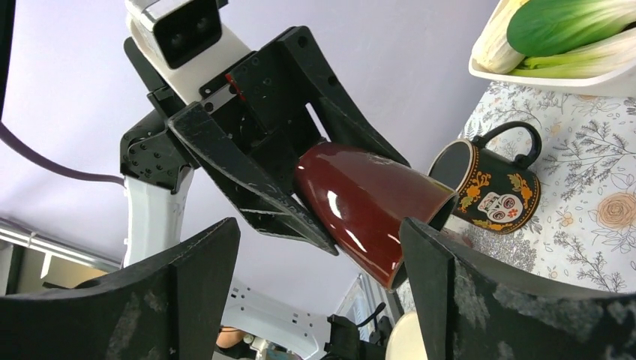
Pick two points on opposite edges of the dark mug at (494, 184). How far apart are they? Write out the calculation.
Physical size: about 13.9 cm
Opposite edges: (477, 136), (511, 232)
Size in the image = sqrt((511 - 477)^2 + (232 - 136)^2) = 102 px
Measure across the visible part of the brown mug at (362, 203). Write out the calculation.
Physical size: about 5.4 cm
Opposite edges: (336, 241), (393, 161)
Size in the image = sqrt((393 - 336)^2 + (241 - 161)^2) = 98 px
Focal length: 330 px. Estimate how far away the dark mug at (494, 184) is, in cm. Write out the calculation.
Depth = focal length * physical size / size in the image = 330 * 13.9 / 102 = 45.0 cm
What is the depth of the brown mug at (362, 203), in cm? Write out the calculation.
Depth = focal length * physical size / size in the image = 330 * 5.4 / 98 = 18.2 cm
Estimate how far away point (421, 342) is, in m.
0.36
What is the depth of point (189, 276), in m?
0.10
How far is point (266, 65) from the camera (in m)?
0.21
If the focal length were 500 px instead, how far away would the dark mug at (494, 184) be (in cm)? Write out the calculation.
Depth = focal length * physical size / size in the image = 500 * 13.9 / 102 = 68.1 cm
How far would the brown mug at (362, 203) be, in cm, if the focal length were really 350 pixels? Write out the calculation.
Depth = focal length * physical size / size in the image = 350 * 5.4 / 98 = 19.3 cm
